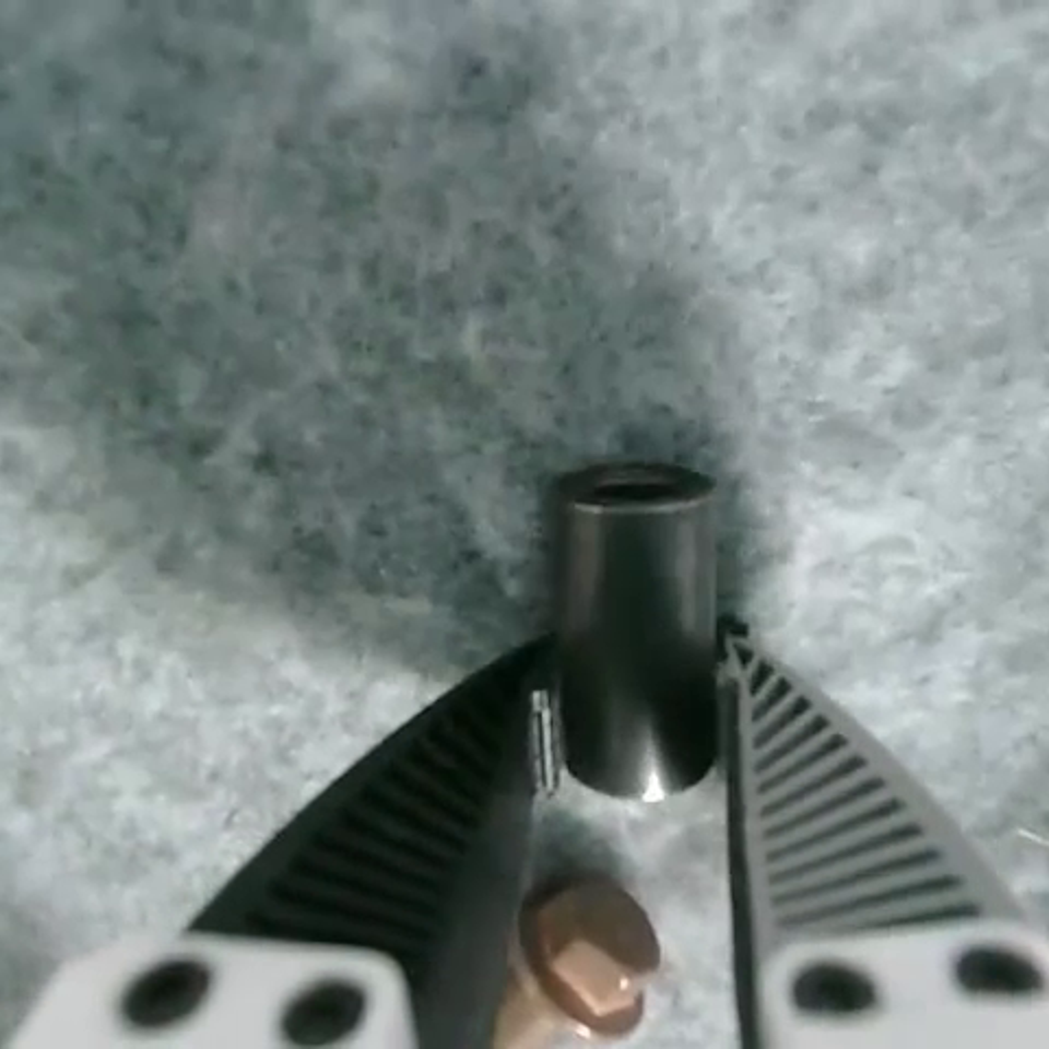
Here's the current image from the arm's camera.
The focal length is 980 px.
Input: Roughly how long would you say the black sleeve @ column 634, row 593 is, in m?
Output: Somewhere around 0.037 m.
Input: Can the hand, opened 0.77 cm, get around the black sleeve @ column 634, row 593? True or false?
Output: False
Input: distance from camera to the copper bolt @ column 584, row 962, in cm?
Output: 11.9 cm.
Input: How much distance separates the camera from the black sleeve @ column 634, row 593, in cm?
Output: Maybe 10.1 cm.
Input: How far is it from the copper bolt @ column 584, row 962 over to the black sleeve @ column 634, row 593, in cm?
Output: Best guess: 4.9 cm.
